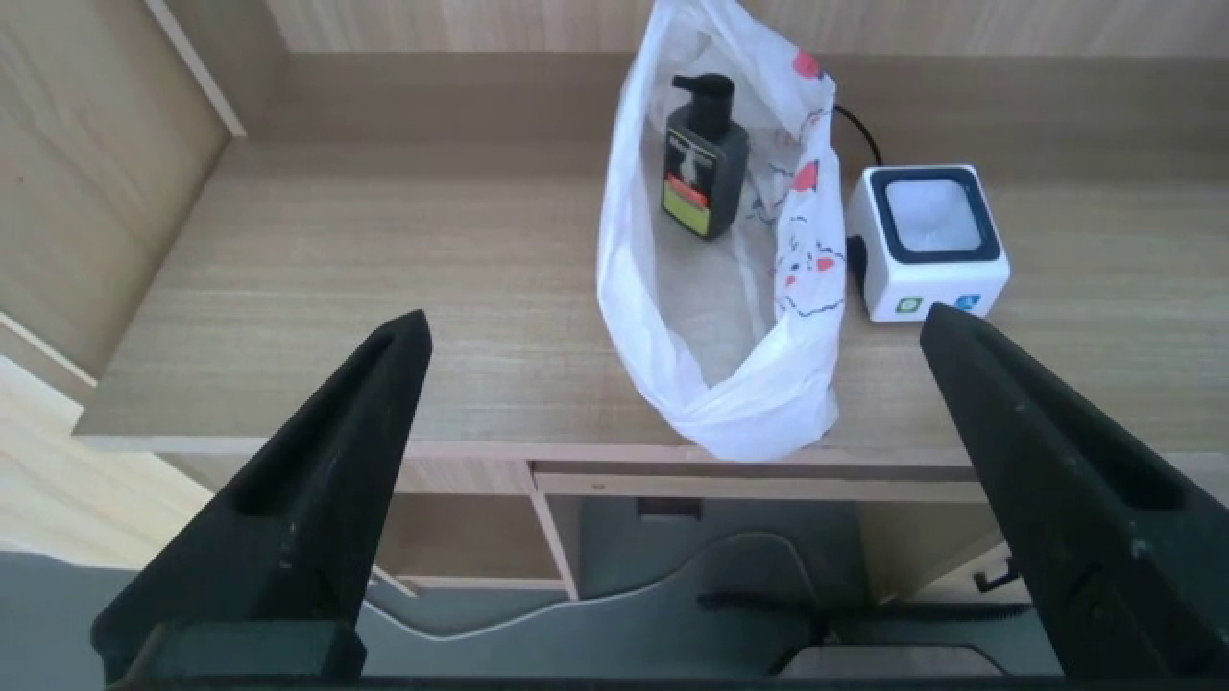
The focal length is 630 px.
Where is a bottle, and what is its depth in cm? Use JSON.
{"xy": [705, 137], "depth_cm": 46.8}
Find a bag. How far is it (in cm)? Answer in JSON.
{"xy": [722, 308], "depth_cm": 50.6}
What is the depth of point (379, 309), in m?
0.503
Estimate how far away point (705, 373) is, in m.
0.474
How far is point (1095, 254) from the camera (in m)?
0.544
